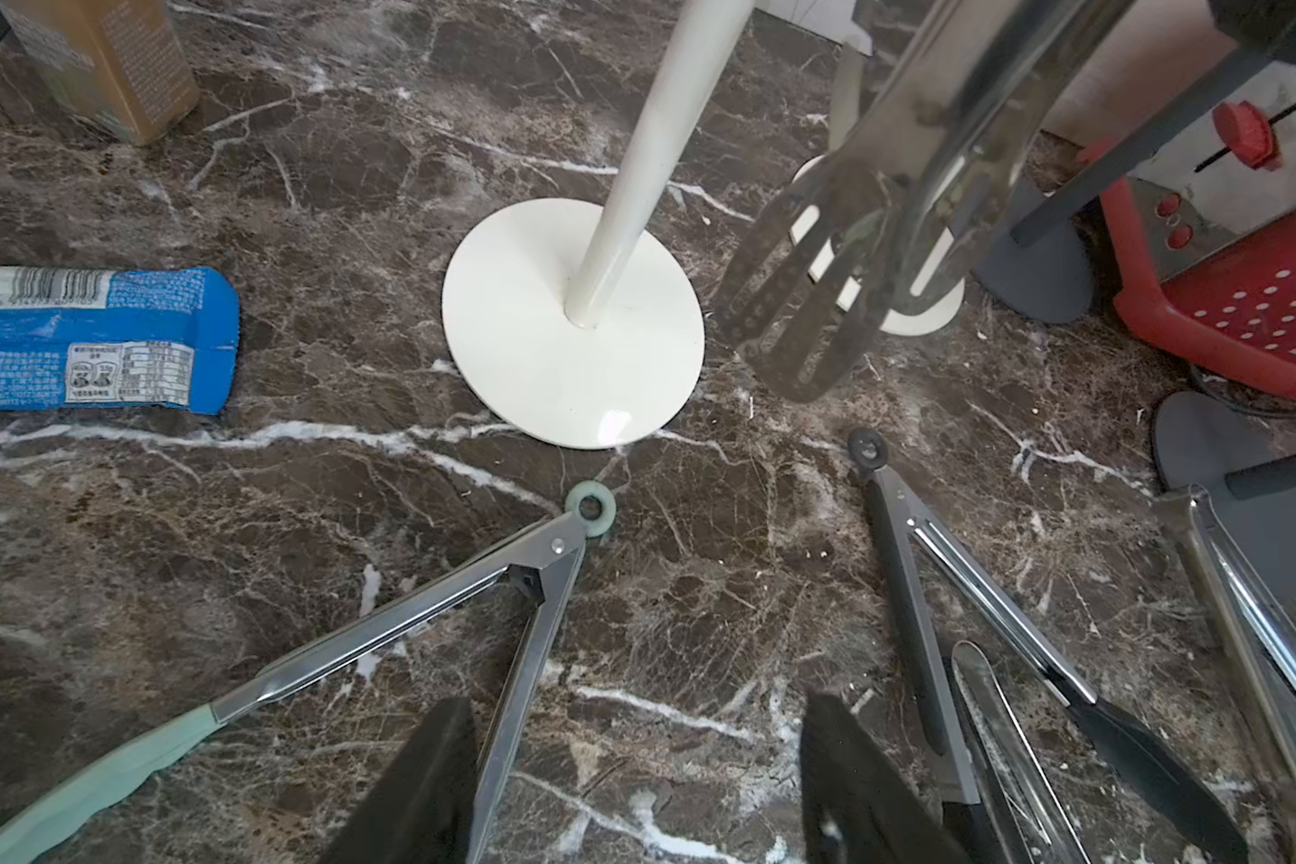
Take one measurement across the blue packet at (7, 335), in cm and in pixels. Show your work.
Physical span ≈ 5.4 cm
Edges: (7, 266), (7, 409)
Span in the image = 409 - 266 = 143 px
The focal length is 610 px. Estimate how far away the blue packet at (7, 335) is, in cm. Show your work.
Distance = focal length × physical span / span in the image = 610 × 5.4 / 143 = 23.0 cm
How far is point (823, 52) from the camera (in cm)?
49.5
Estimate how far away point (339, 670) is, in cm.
22.8
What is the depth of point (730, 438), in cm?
32.1
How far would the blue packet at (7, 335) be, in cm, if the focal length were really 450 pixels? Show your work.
Distance = focal length × physical span / span in the image = 450 × 5.4 / 143 = 17.0 cm
